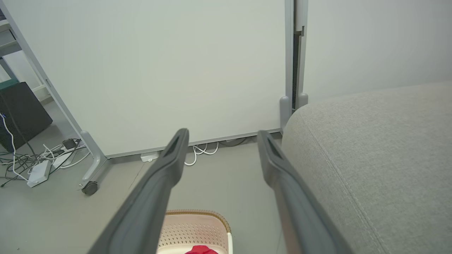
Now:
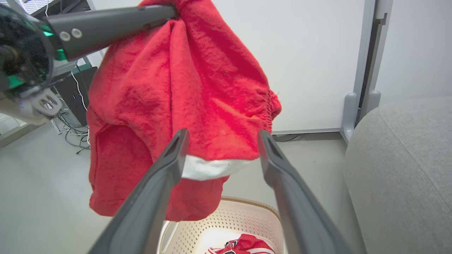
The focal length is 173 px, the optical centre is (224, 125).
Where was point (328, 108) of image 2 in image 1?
[267, 111]
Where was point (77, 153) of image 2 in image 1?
[2, 187]
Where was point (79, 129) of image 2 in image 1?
[5, 157]
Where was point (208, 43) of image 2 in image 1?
moved
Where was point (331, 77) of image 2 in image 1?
[266, 83]
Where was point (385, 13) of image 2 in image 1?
[303, 26]
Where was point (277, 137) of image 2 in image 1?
[227, 142]
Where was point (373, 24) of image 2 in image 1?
[294, 36]
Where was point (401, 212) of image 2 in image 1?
[317, 199]
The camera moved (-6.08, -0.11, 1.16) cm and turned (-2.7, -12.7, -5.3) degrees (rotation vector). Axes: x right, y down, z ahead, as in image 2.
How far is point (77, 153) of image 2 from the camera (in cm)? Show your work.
In image 1: (2, 187)
Lens distortion: too large to triangulate
Depth by eye ≈ 121.2 cm
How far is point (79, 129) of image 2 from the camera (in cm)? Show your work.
In image 1: (5, 157)
Lens distortion: too large to triangulate
Depth by eye ≈ 157.8 cm
